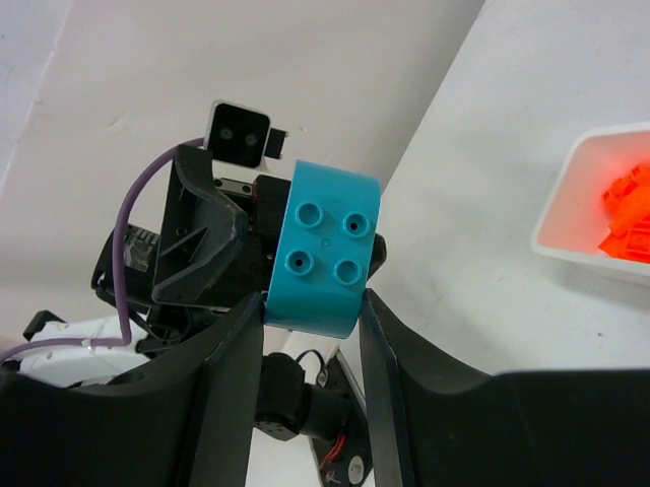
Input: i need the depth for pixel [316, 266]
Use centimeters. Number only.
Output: 13.0
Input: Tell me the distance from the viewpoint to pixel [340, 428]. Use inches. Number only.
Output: 19.7
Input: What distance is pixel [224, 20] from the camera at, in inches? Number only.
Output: 24.6
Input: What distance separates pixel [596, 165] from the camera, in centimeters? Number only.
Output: 29.0
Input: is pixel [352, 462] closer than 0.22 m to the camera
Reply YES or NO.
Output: NO
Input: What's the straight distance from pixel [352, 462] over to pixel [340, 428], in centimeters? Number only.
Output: 4.6
